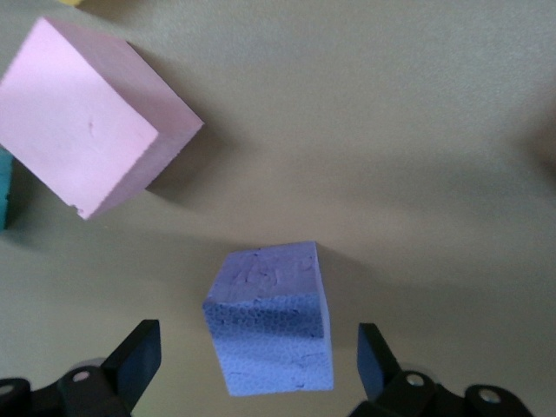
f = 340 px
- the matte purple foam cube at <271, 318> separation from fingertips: 0.5 in
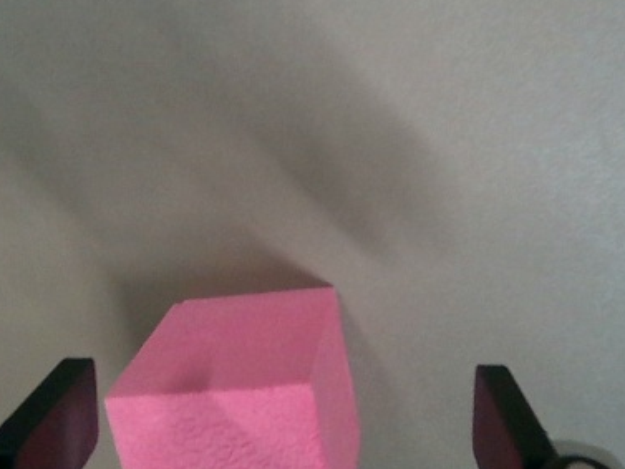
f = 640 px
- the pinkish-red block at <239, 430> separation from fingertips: 0.8 in
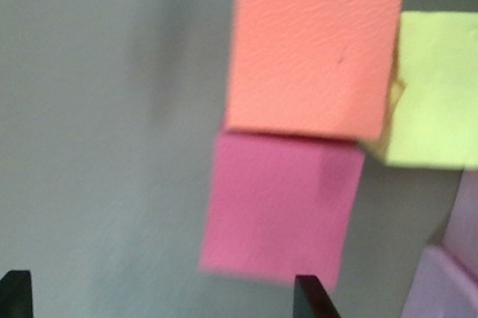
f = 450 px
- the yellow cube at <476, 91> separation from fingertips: 5.5 in
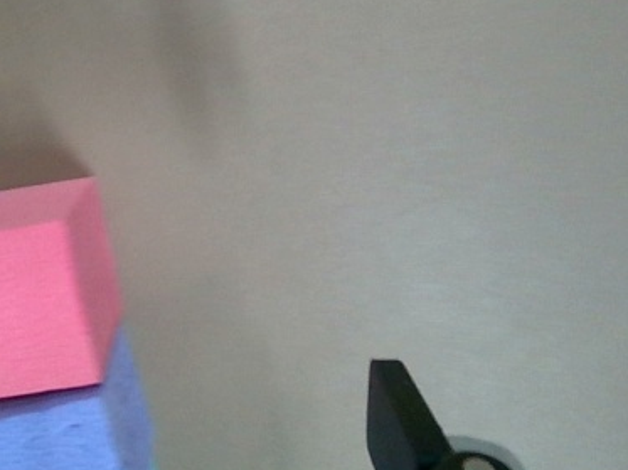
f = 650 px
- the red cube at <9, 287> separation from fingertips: 3.3 in
